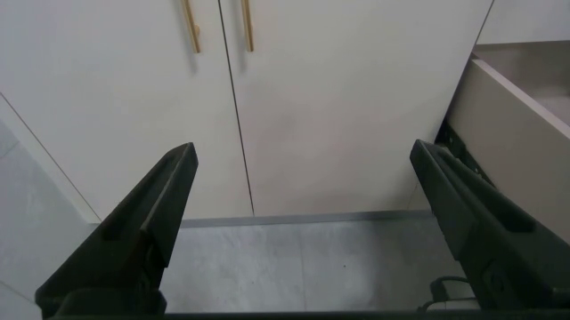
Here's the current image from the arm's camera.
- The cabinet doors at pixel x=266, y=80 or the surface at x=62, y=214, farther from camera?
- the surface at x=62, y=214
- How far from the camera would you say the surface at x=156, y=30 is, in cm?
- approx. 43.0 cm
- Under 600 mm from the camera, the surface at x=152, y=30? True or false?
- true
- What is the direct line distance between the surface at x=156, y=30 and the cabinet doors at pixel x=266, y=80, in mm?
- approx. 182 mm
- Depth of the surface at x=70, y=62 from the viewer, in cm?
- approx. 45.4 cm
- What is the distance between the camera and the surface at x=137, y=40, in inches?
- approx. 17.2 in
